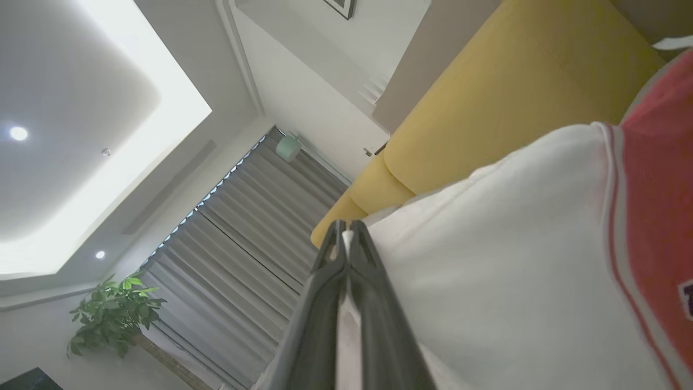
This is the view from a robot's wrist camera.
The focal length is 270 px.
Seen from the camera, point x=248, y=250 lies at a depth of 3.35 m.
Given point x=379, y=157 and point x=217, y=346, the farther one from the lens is point x=217, y=346.
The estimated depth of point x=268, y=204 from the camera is 3.45 m.
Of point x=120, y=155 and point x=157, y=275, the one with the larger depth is point x=157, y=275.
